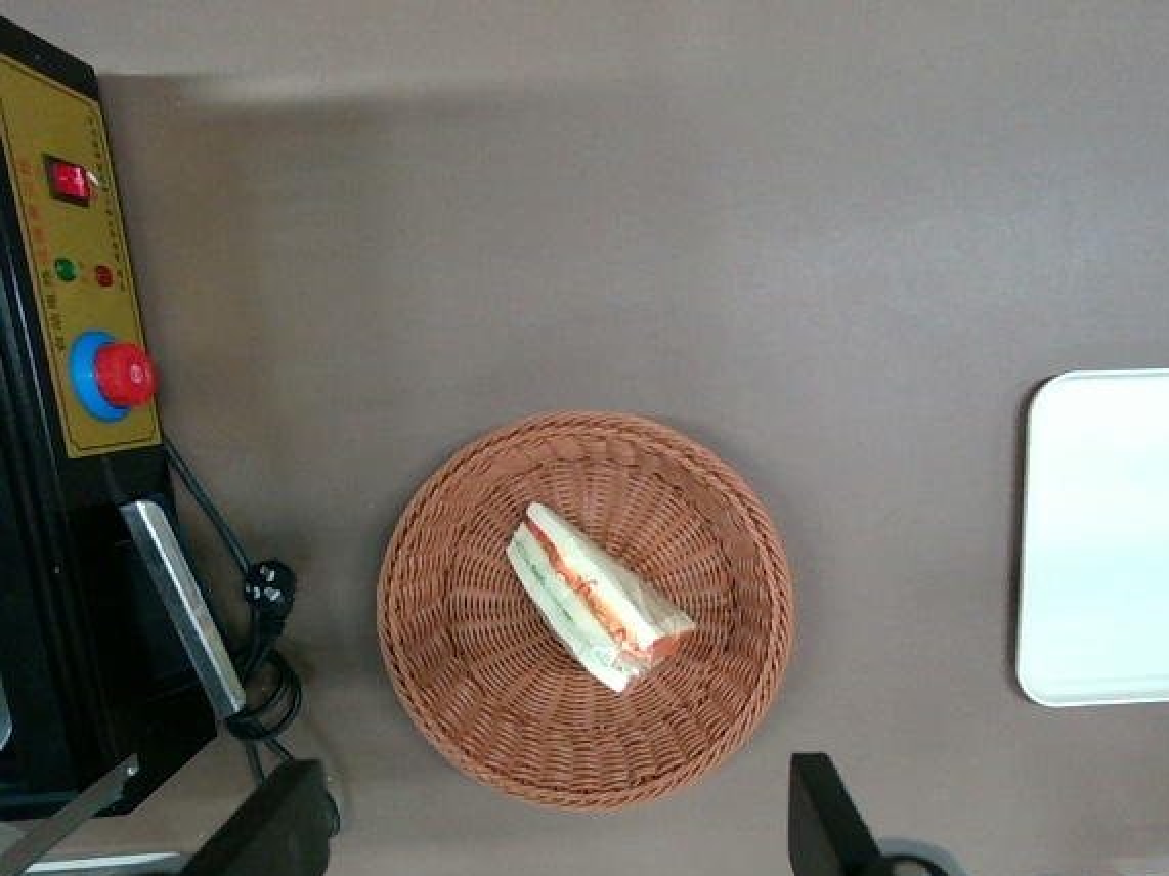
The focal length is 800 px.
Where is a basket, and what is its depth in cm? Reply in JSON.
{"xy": [451, 653], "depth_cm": 60.3}
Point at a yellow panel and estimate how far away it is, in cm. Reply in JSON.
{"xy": [84, 267], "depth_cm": 50.4}
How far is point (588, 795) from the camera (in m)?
0.59
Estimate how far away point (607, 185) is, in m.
0.56
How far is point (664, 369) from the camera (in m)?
0.59
